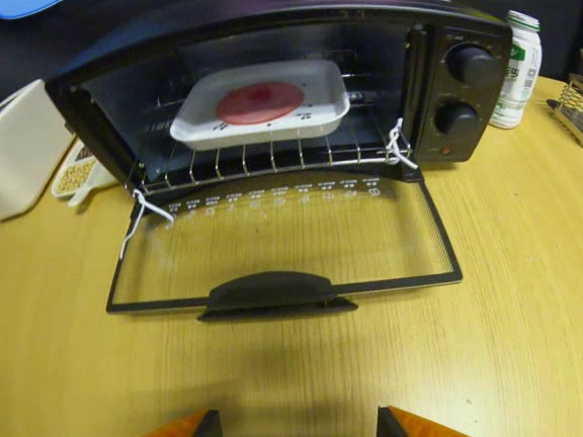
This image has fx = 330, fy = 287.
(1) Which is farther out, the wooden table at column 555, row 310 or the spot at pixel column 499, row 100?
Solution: The spot at pixel column 499, row 100.
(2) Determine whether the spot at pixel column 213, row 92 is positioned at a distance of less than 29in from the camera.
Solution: Yep.
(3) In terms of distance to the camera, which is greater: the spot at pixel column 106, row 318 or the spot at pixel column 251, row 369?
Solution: The spot at pixel column 106, row 318.
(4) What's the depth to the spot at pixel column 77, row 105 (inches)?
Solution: ~8.0in.
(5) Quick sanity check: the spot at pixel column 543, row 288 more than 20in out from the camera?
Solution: Nope.
